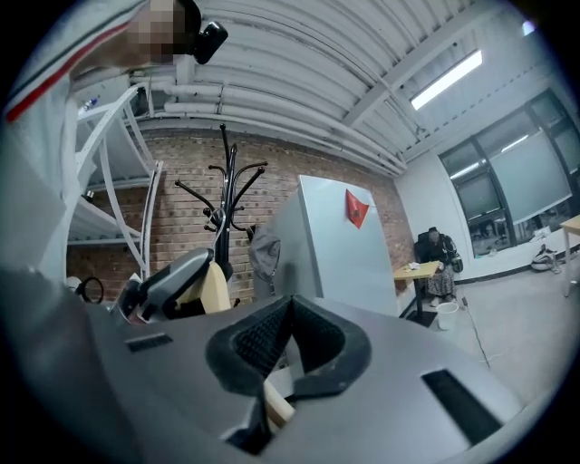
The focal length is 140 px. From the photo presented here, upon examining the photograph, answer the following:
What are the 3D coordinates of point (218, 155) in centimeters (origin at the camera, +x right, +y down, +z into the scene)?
(-65.1, -67.5, 108.1)

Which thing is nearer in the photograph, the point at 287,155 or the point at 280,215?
the point at 280,215

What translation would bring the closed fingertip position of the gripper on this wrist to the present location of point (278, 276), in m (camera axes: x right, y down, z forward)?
(-0.066, 0.243, 0.720)

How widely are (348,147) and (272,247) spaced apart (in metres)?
1.946

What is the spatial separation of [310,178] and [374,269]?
51.3 centimetres

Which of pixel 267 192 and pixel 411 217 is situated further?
pixel 411 217

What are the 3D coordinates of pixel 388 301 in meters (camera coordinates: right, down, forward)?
(0.505, 0.372, 0.573)

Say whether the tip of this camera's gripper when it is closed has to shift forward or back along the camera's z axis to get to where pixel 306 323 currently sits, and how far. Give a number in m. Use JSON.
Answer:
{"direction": "back", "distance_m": 0.022}

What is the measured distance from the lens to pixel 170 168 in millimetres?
865

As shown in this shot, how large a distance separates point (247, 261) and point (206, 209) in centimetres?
66.9

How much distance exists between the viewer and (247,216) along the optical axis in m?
1.051

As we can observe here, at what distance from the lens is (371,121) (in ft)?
5.328

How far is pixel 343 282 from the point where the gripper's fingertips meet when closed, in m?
0.454

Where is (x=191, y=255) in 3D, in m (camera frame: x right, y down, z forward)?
(-0.111, 0.029, 0.134)

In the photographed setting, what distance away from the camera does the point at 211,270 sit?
13.8cm

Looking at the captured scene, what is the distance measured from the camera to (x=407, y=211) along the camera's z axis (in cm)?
258.4

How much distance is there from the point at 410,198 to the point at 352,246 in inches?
126.85

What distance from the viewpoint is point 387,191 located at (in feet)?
7.839

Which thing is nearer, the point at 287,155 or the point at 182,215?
the point at 182,215

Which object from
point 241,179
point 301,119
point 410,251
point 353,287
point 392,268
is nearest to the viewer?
point 353,287

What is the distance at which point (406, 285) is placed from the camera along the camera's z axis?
6.113 ft

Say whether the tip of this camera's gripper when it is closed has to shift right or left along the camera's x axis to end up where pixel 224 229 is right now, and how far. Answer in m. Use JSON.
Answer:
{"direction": "left", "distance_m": 0.232}

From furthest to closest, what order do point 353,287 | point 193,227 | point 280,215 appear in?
point 193,227 > point 280,215 > point 353,287

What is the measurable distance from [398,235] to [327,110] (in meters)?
2.339

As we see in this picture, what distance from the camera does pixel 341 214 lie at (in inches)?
22.56

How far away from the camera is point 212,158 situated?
1048 mm

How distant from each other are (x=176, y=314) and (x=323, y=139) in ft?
6.420
